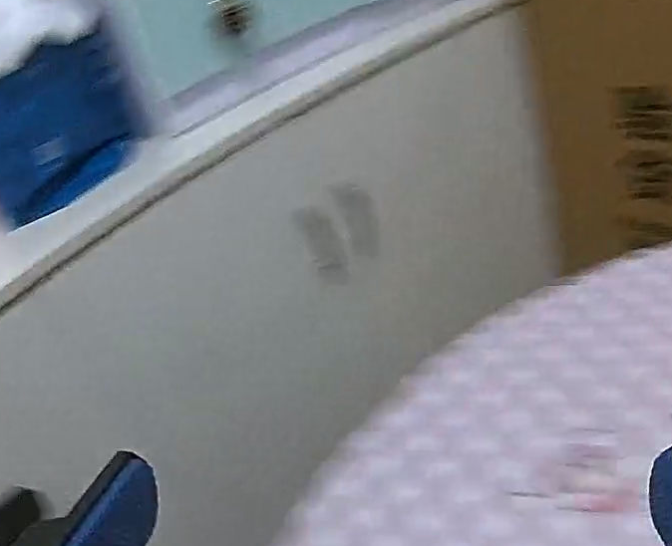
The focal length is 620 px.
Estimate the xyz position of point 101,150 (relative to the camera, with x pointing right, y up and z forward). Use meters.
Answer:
(-0.324, 0.166, 0.791)

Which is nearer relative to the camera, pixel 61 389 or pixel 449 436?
pixel 449 436

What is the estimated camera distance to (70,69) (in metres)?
0.71

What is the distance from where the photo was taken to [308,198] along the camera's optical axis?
815mm

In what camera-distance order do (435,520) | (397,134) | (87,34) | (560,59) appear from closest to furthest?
(435,520) < (87,34) < (397,134) < (560,59)

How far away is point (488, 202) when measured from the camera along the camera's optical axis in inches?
41.81

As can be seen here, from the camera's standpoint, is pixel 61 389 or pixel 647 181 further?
pixel 647 181

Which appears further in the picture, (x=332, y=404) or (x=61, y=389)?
(x=332, y=404)

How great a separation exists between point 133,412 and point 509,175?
760 millimetres

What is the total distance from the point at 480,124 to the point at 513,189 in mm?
166

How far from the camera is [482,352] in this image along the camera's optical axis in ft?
1.23

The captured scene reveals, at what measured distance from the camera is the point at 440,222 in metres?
0.99

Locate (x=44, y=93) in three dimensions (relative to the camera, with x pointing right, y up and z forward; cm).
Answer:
(-37.1, 22.4, 69.1)

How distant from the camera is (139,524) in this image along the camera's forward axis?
10.4 centimetres

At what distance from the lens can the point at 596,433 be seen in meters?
0.29

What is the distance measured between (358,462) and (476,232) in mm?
780

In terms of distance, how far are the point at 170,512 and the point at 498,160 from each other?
78.6 cm

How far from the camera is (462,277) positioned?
1059 millimetres

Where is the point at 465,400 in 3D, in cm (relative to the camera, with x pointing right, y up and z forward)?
(7.4, -7.4, 34.6)

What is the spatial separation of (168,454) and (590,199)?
2.842ft

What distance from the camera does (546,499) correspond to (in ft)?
0.89

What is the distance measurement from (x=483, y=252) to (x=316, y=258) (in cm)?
37.2

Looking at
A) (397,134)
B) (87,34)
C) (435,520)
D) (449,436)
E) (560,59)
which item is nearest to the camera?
(435,520)
